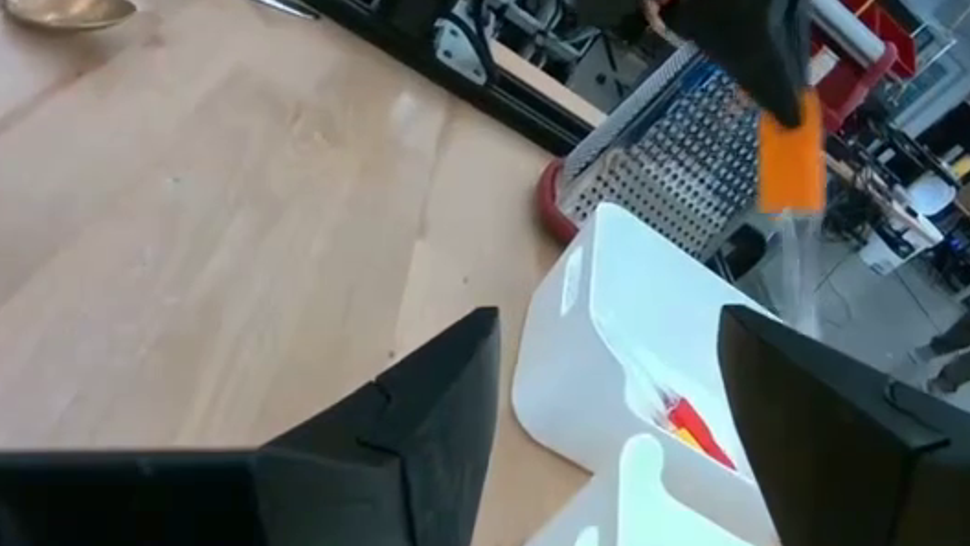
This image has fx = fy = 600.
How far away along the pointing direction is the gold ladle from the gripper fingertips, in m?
approx. 0.223 meters
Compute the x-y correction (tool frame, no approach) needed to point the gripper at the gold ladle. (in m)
left 0.266 meters / up 0.054 meters
